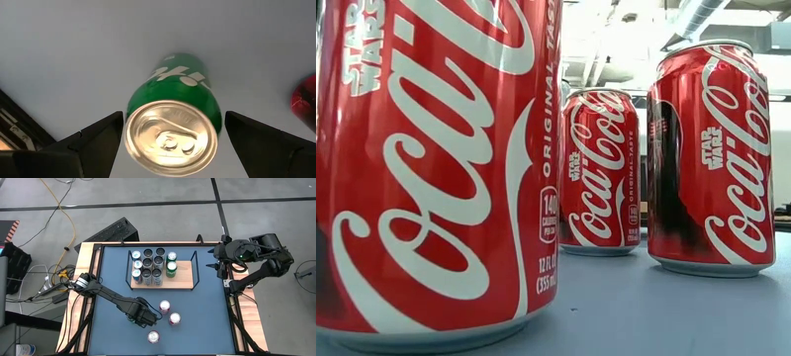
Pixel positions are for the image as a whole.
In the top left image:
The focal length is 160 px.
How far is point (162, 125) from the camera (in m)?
0.095
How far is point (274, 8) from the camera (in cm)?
16.1
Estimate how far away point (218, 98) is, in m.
0.212
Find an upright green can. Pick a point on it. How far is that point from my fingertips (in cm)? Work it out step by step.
Where the fingertips would meet: pixel (174, 118), depth ≈ 11.0 cm
Upright green can: pixel (173, 113), depth ≈ 9.2 cm
Forward = object depth − fingertip depth = 9.2 − 11.0 = -1.8 cm
Right of the fingertips ≈ -0.2 cm
Down from the fingertips ≈ -0.6 cm
Total distance = √(forward² + right² + down²) = √((-1.8)² + (-0.2)² + (-0.6)²) = 1.9 cm
